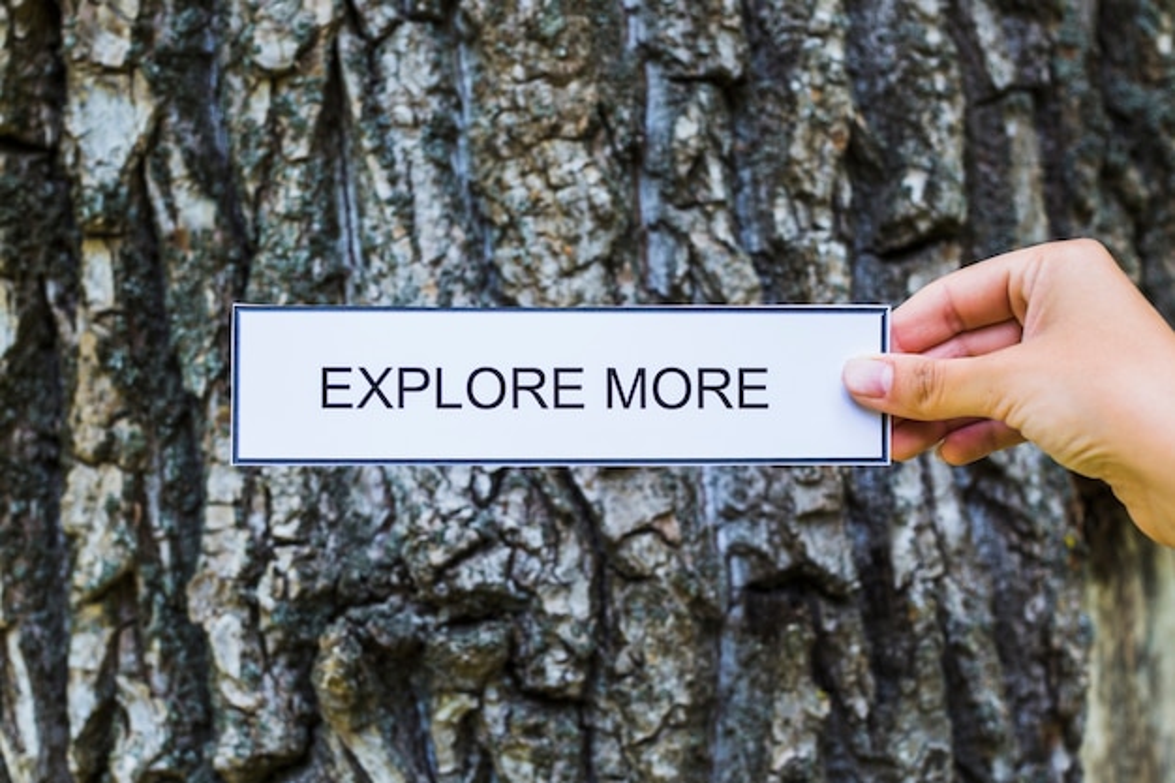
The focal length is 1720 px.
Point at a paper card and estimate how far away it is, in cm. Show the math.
Pixel: (554, 383)
Edges: (233, 383), (886, 423)
Apparent span = √((886 − 233)² + (423 − 383)²) = 654 px
Physical span ≈ 22.0 cm
Depth = focal length × physical span ÷ apparent span = 1720 × 22.0 ÷ 654 = 57.9 cm
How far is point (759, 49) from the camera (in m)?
0.72
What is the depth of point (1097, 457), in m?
0.57
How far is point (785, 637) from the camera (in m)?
0.72
